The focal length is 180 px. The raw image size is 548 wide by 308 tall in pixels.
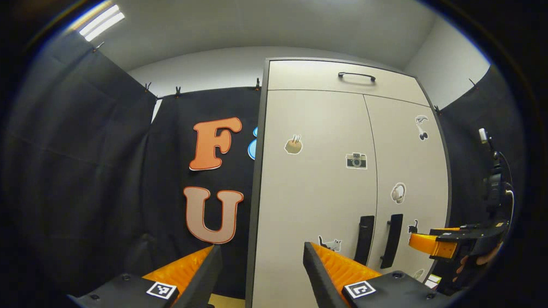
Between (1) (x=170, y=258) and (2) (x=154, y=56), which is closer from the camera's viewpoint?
(1) (x=170, y=258)

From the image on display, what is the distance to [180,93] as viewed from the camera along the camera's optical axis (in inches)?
41.30

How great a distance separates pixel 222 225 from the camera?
2.470 feet

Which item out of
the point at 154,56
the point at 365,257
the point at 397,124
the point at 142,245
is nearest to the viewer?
the point at 365,257

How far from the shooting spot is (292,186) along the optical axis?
357 mm

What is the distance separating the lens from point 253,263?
12.00 inches

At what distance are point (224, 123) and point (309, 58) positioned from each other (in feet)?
2.070

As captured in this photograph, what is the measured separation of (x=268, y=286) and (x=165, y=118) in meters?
1.112

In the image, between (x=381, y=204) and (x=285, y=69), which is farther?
(x=285, y=69)

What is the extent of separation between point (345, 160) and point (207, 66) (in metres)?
1.976

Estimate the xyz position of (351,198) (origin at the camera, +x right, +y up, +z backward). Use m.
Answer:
(0.167, -0.103, -0.335)

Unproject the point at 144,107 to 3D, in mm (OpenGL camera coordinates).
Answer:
(-783, 348, -817)

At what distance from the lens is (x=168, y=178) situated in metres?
0.812

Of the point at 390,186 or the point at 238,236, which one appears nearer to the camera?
the point at 390,186

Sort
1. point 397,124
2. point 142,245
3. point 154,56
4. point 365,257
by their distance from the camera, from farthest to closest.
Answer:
1. point 154,56
2. point 142,245
3. point 397,124
4. point 365,257

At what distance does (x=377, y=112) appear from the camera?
1.297 feet

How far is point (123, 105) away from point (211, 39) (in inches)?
67.58

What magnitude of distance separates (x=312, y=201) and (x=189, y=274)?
29.8cm

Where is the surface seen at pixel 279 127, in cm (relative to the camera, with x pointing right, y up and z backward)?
(1.3, 7.0, -40.8)

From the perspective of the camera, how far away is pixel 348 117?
1.311ft

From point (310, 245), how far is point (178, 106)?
3.879 ft

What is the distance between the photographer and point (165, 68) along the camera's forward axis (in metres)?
1.739

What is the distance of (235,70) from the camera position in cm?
162.3
